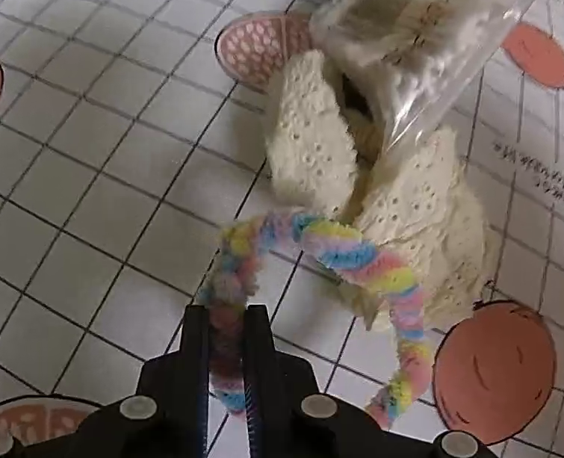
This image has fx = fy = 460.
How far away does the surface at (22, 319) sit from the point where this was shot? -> approximately 5.8 in
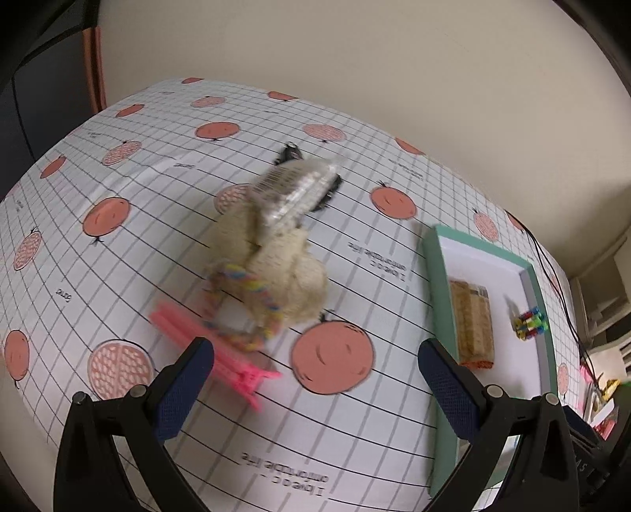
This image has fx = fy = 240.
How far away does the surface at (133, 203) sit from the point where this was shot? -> approximately 8.4 in
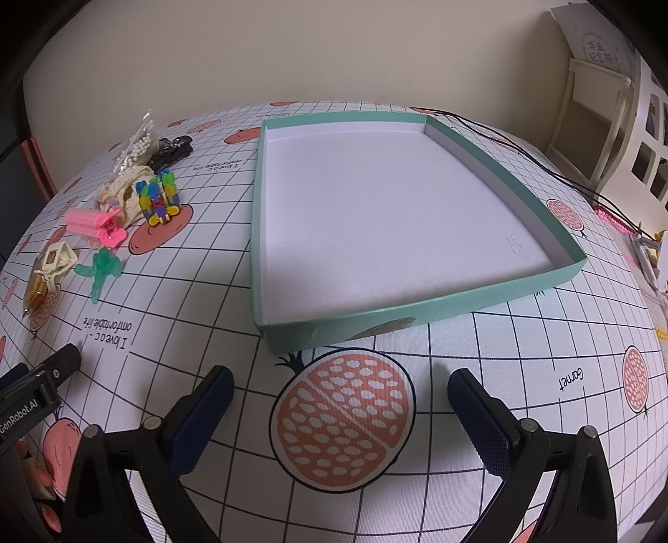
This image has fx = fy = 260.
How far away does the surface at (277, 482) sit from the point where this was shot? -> approximately 3.4 in
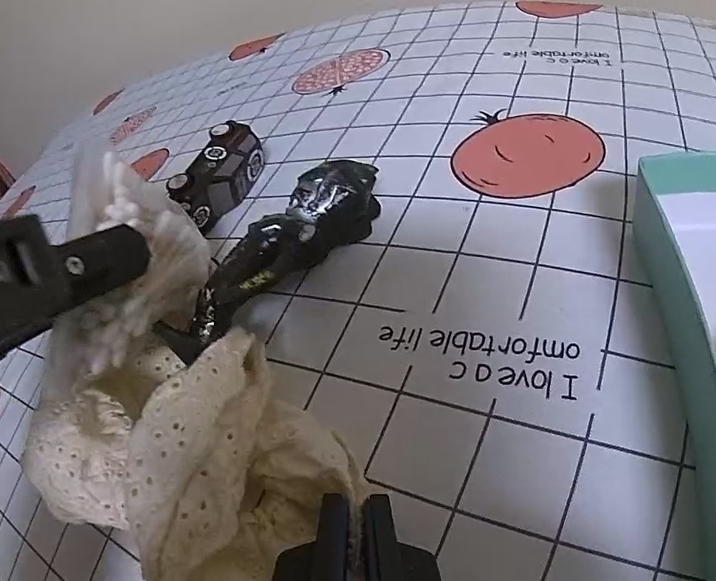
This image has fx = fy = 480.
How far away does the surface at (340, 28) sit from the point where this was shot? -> approximately 15.2 in
